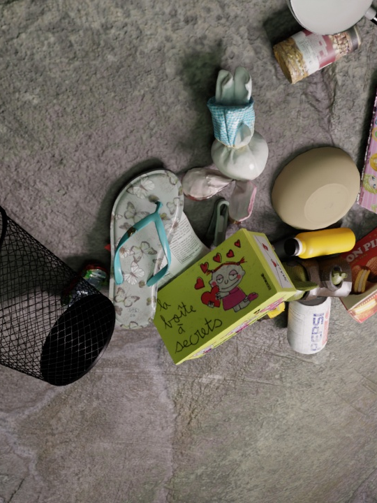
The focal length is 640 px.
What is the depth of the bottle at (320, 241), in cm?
108.6
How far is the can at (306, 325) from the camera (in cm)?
121.2
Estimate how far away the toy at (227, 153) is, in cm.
89.1
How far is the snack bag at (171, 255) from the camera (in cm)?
100.2
